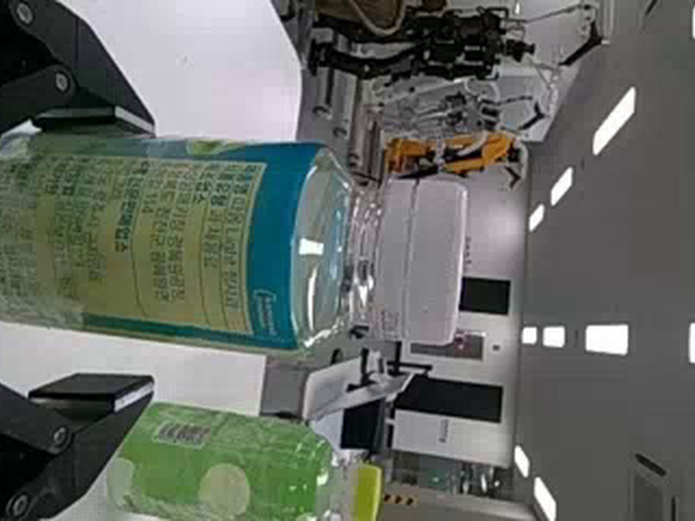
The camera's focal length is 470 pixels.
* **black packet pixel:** black packet not visible
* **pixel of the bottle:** (146,237)
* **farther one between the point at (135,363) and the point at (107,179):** the point at (135,363)
